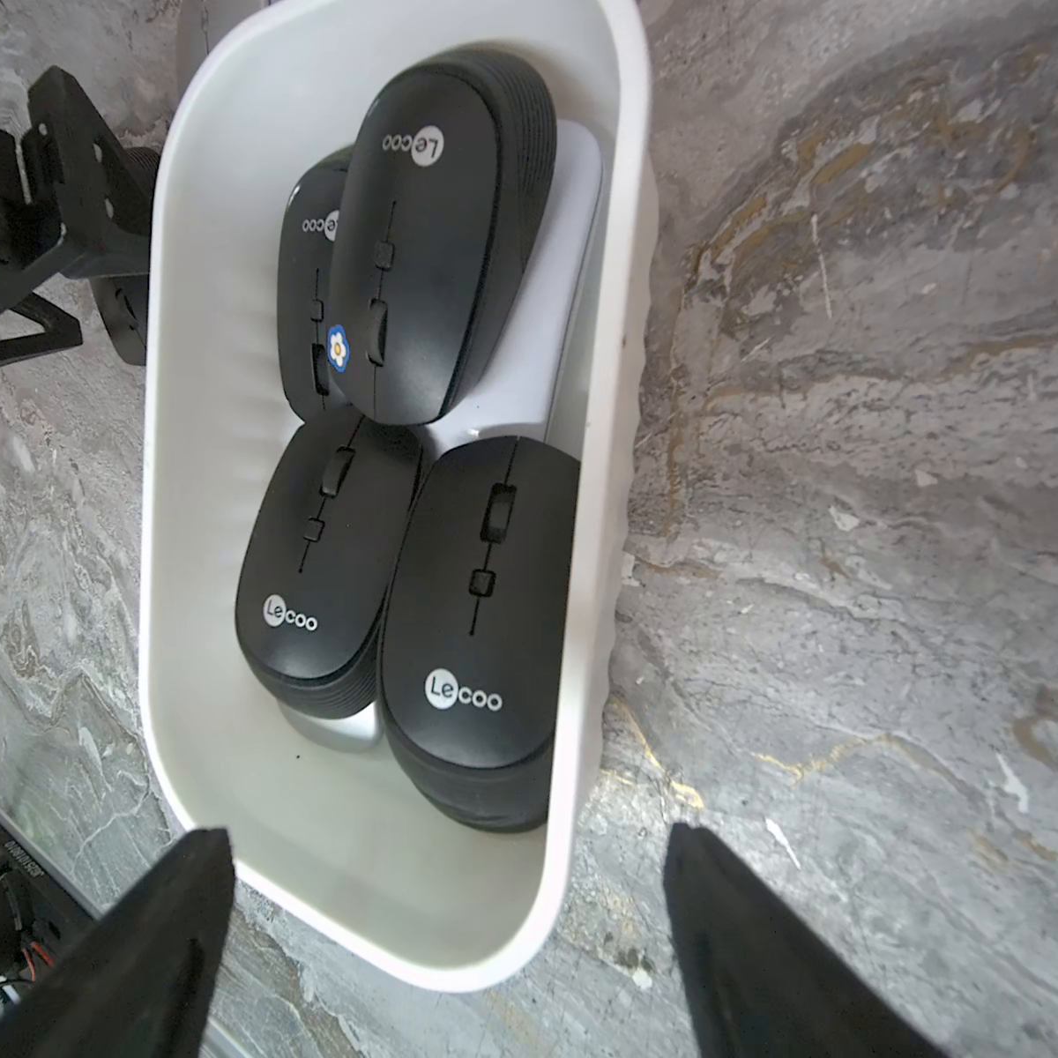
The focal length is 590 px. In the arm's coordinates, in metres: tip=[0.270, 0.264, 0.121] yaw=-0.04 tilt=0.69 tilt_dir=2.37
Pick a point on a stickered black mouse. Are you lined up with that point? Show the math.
Stickered black mouse: pixel (313, 204)
Spot straight below the gripper: (556, 763)
Offset right in the picture: about -0.101 m
Offset up in the picture: about 0.149 m
Picture right, in the arm's axes = (cos(yaw), sin(yaw)) = (cos(-0.04), sin(-0.04)) = (0.999, -0.040)
Picture up, in the arm's axes = (-sin(yaw), cos(yaw)) = (0.040, 0.999)
Move = offset right * picture right + offset up * picture up = -0.101 * (0.999, -0.040) + 0.149 * (0.040, 0.999) = (-0.095, 0.153) m
Target = tip + move = (0.270, 0.264) + (-0.095, 0.153) = (0.175, 0.417) m
Distance to move = sqrt((-0.095)^2 + 0.153^2) = 0.180 m
Lined up (within 0.02 m)? 0.180 >= 0.02, so no
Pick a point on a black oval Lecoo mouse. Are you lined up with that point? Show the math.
Black oval Lecoo mouse: pixel (342, 487)
Spot straight below the gripper: (556, 763)
Offset right in the picture: about -0.078 m
Offset up in the picture: about 0.059 m
Picture right, in the arm's axes = (cos(yaw), sin(yaw)) = (cos(-0.04), sin(-0.04)) = (0.999, -0.040)
Picture up, in the arm's axes = (-sin(yaw), cos(yaw)) = (0.040, 0.999)
Move = offset right * picture right + offset up * picture up = -0.078 * (0.999, -0.040) + 0.059 * (0.040, 0.999) = (-0.076, 0.062) m
Target = tip + move = (0.270, 0.264) + (-0.076, 0.062) = (0.194, 0.326) m
Distance to move = sqrt((-0.076)^2 + 0.062^2) = 0.098 m
Lined up (within 0.02 m)? 0.098 >= 0.02, so no
